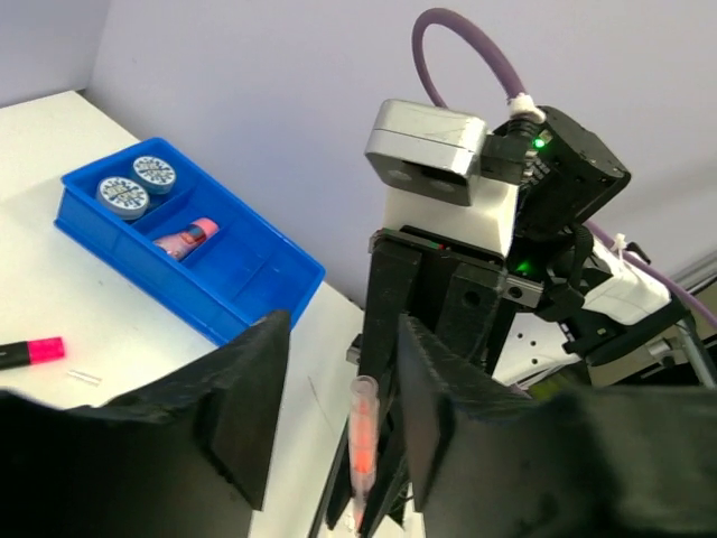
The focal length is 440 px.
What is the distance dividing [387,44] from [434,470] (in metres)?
0.695

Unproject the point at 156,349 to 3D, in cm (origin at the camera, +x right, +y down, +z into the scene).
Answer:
(-26.3, 9.9, 56.9)

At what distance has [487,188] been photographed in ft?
0.599

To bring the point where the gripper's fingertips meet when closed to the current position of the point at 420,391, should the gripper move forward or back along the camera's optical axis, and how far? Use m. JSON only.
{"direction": "back", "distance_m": 0.068}

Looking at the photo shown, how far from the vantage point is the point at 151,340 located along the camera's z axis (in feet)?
1.880

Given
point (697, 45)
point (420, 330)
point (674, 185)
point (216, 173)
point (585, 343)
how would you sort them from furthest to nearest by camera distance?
1. point (216, 173)
2. point (674, 185)
3. point (697, 45)
4. point (585, 343)
5. point (420, 330)

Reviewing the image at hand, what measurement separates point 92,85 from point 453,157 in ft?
2.888

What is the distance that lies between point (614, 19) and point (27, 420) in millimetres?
713

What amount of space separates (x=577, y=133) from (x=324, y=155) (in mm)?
583

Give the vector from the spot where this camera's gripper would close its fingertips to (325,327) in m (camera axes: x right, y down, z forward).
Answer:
(-0.053, 0.081, 0.634)

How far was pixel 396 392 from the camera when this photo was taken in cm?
19.6

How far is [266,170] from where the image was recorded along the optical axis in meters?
0.813

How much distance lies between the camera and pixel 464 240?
0.197 m

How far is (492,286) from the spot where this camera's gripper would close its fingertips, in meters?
0.067

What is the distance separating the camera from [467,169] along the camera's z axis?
157 millimetres

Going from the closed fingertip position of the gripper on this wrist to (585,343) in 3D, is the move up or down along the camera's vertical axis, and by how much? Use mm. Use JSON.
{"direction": "down", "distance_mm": 64}

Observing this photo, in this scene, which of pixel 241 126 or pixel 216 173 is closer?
pixel 241 126

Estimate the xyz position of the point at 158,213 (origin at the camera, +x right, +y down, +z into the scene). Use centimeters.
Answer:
(-29.5, -8.8, 64.7)

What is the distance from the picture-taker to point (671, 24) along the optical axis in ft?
1.787

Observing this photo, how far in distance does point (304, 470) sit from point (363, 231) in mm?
430

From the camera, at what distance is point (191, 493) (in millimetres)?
66

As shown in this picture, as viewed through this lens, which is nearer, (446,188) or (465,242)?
(446,188)

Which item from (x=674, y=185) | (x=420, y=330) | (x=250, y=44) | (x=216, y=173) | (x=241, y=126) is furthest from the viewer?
(x=216, y=173)

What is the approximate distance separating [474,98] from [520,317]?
0.335 metres

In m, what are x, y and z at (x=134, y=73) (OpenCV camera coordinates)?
(-0.394, -0.352, 0.767)

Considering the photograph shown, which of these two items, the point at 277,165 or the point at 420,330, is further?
the point at 277,165

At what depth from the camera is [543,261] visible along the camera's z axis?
28.8 centimetres
